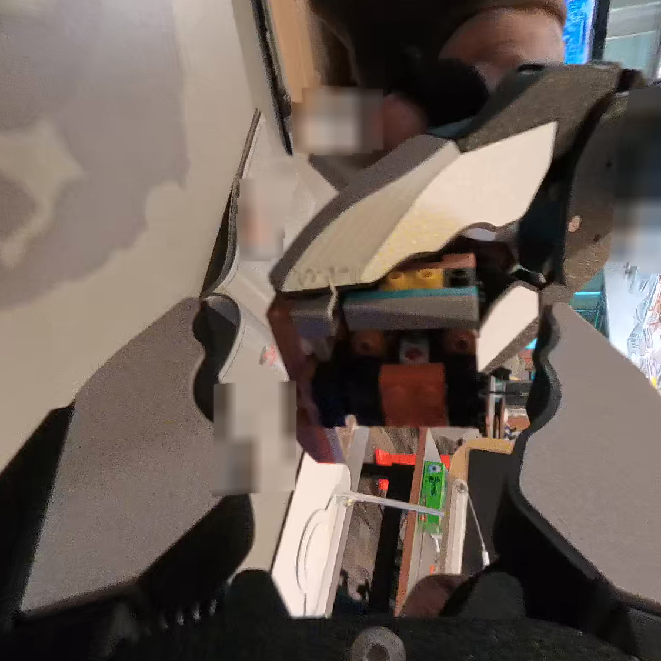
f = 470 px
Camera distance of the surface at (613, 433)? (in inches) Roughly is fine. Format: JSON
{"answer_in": 3}
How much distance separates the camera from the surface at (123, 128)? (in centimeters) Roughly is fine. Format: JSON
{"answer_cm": 29}
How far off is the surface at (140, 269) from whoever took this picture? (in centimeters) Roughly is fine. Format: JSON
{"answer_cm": 31}
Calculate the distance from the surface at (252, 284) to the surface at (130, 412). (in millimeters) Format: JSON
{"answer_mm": 304}
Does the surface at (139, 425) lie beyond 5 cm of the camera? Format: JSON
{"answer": true}
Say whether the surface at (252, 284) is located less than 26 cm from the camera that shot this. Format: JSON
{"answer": false}
